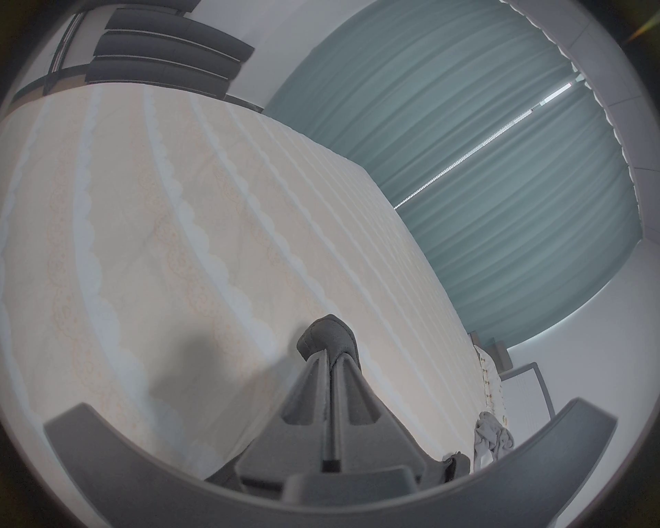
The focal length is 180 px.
What depth does the camera see pixel (167, 231) at, in millimetres? Roughly is fine. 95mm.
Tell me the distance from the viewpoint to pixel (284, 208). I need it in millimetres. Roughly is fine. 209mm.
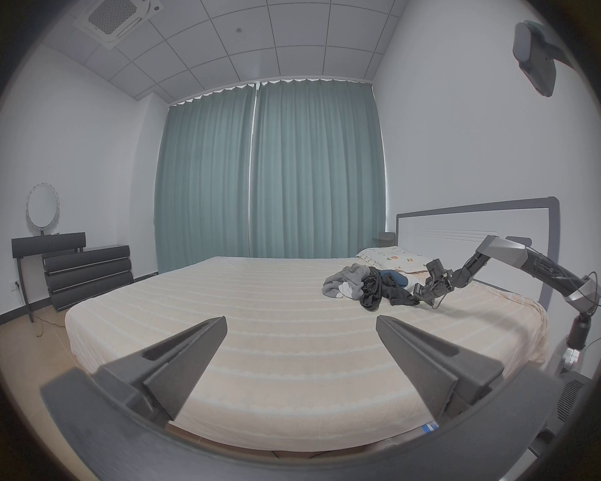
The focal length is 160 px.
What depth does the camera see pixel (433, 324) at, in millimetres? Roughly is fine. 395mm.
Tell me the distance from the viewpoint to pixel (332, 187). I need it in millimetres. Roughly is fine. 1868mm.
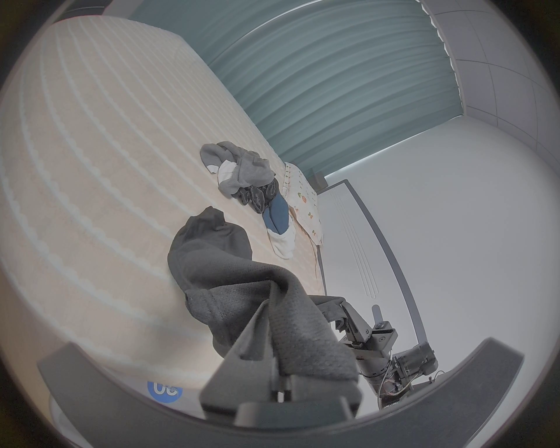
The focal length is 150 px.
What depth does the camera see pixel (265, 258) at, in millimetres? Roughly is fine. 497mm.
Tell me the distance from the viewpoint to pixel (386, 114). I need it in millimetres. Roughly is fine. 1150mm.
